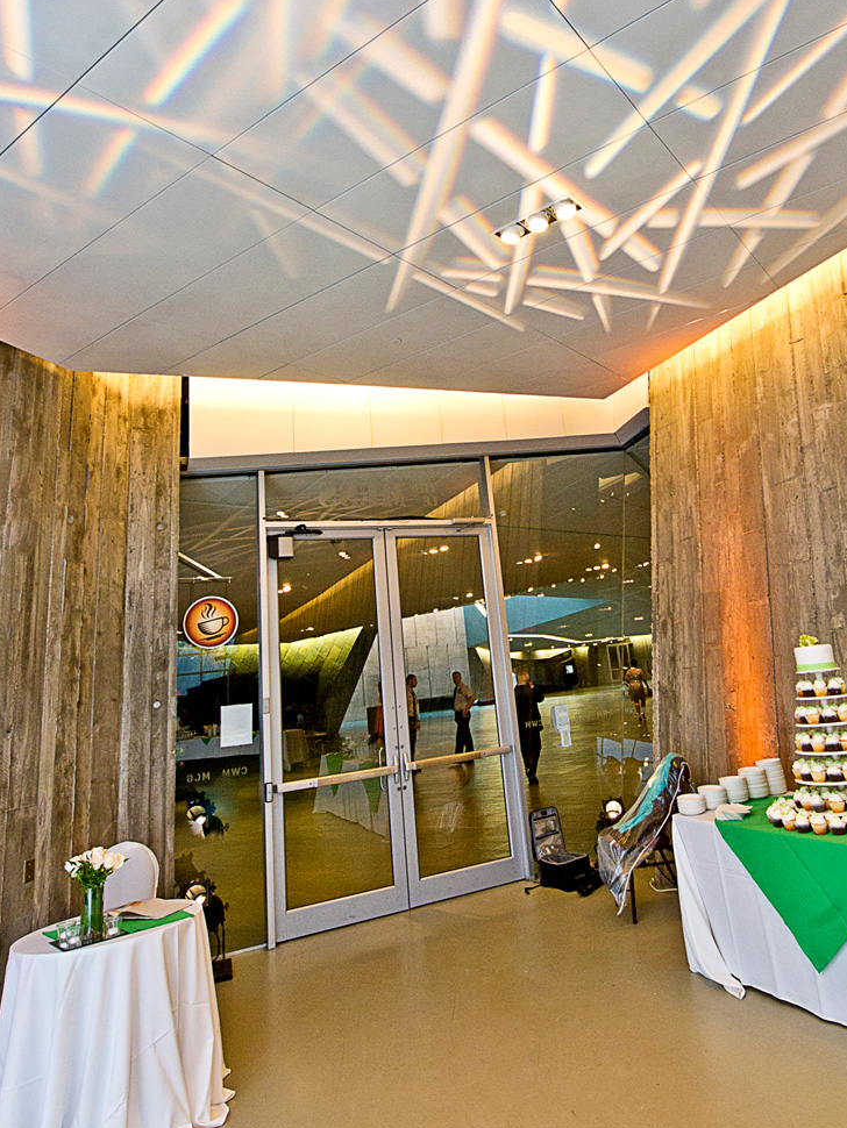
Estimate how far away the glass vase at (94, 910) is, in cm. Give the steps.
Endpoints: (89, 884), (91, 943)
Real size ≈ 23.6 cm
Size in the image = √((91 - 89)² + (943 - 884)²) = 59 px
Focal length ≈ 820 px
Distance = focal length · real size / size in the image = 820 · 23.6 / 59 = 328.0 cm
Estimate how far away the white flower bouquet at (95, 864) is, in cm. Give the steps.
Endpoints: (78, 881), (111, 848)
Real size ≈ 19.2 cm
Size in the image = √((111 - 78)² + (881 - 848)²) = 47 px
Distance = focal length · real size / size in the image = 820 · 19.2 / 47 = 335.0 cm
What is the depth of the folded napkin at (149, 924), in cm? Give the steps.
Endpoints: (119, 921), (193, 916)
Real size ≈ 31.0 cm
Size in the image = √((193 - 119)² + (921 - 916)²) = 74 px
Distance = focal length · real size / size in the image = 820 · 31.0 / 74 = 343.5 cm
